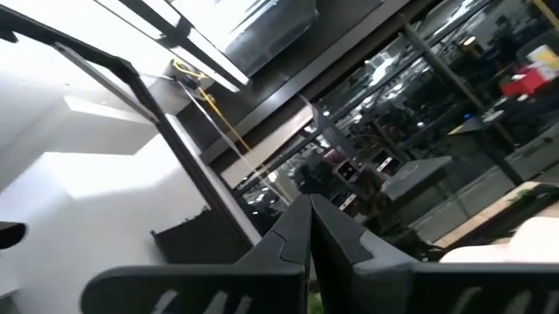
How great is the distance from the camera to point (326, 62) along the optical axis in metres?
3.917

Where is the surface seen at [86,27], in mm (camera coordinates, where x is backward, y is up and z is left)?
(-2248, 1048, 1591)

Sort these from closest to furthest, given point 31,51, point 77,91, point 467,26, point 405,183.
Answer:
point 405,183, point 31,51, point 77,91, point 467,26

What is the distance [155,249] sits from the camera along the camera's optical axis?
3247 mm

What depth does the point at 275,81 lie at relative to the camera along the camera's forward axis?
157.89 inches

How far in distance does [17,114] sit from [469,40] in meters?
5.184

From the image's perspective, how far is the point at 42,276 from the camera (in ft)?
8.917

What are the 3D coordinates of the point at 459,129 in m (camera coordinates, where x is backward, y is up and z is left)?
(-2.776, 0.280, -1.728)

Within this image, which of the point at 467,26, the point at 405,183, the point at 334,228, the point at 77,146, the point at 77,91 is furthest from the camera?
the point at 467,26

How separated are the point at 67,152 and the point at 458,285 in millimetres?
3852

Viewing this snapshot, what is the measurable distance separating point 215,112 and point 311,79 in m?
1.457

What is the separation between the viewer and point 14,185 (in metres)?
2.846

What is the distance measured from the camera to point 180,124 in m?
4.285

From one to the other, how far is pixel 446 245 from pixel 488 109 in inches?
80.92

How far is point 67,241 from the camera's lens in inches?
107.56

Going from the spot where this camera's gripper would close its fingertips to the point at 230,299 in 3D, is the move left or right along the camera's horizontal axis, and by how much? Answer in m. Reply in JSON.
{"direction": "left", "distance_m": 0.018}

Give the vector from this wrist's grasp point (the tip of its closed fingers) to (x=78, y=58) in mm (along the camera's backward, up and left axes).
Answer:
(-605, 271, 538)

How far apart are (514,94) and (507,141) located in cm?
146.0

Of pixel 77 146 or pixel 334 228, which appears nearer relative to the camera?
pixel 334 228

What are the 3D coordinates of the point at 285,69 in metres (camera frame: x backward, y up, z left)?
(-3.991, 1.249, -0.005)

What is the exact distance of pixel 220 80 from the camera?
252.5cm

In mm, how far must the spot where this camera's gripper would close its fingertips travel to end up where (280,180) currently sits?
4005

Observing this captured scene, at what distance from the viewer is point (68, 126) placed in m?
2.755

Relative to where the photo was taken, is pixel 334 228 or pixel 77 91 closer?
pixel 334 228

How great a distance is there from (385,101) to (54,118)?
3923mm

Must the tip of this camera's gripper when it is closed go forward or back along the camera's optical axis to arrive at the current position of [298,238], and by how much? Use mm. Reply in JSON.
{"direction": "back", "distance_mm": 40}

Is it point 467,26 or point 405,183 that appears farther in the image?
point 467,26
